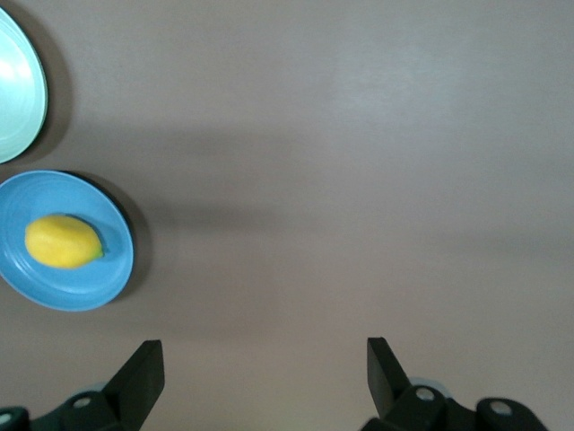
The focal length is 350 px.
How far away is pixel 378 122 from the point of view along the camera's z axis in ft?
1.355

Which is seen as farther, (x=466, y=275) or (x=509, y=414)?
(x=466, y=275)

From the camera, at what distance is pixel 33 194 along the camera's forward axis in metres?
0.449

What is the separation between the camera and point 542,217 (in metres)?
0.438

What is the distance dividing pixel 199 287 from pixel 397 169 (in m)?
0.310

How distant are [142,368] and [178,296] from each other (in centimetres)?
38.5

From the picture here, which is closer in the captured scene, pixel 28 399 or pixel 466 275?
pixel 466 275

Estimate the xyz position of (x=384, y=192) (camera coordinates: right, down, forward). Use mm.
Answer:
(120, -31, 437)

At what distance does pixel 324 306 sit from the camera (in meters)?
0.488

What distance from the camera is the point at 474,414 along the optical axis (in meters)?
0.101

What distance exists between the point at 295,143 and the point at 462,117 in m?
0.200

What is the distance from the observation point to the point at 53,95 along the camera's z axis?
0.418 m

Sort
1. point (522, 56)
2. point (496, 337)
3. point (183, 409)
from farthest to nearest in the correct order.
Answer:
point (183, 409) > point (496, 337) > point (522, 56)

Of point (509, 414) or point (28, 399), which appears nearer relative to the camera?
point (509, 414)

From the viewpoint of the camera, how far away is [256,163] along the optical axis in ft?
1.422

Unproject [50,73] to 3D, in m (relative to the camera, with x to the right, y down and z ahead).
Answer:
(-0.285, -0.172, 0.411)

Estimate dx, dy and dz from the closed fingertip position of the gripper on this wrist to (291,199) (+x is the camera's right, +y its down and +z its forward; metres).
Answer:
(0.013, -0.082, 0.281)

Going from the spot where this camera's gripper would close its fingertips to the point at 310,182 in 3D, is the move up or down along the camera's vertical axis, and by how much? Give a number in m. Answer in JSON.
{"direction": "up", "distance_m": 0.103}

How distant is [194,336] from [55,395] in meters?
0.267

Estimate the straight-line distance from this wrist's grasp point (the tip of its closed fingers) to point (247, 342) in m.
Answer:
0.372

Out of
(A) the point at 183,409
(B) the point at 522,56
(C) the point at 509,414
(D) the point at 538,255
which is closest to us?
(C) the point at 509,414

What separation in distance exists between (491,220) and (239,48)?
1.229 ft

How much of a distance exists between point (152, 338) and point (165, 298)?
7.2 cm

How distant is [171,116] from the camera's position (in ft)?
1.380

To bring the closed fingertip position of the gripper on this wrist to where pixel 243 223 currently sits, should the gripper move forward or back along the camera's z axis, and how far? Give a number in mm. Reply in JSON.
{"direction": "forward", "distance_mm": 292}

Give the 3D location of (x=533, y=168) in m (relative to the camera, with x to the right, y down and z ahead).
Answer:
(0.299, -0.059, 0.421)

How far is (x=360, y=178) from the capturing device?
1.421 feet
